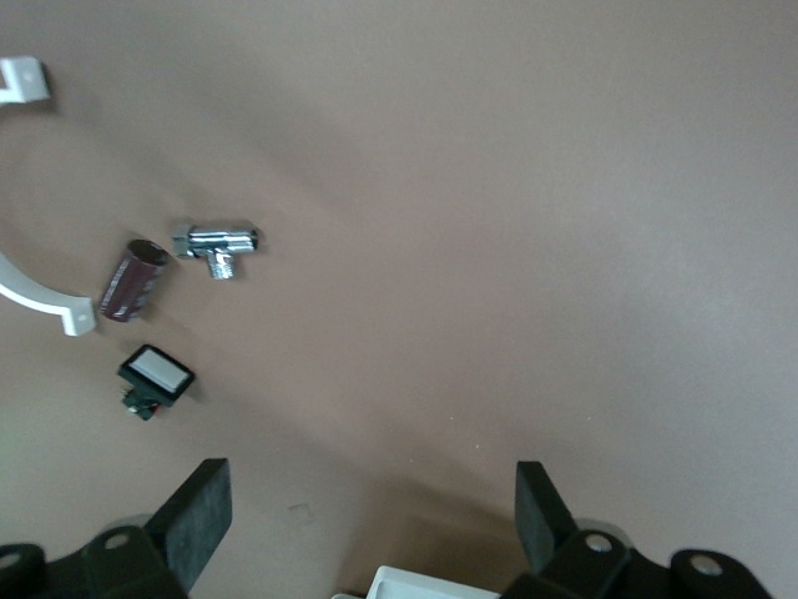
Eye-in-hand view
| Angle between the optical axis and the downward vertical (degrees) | 22 |
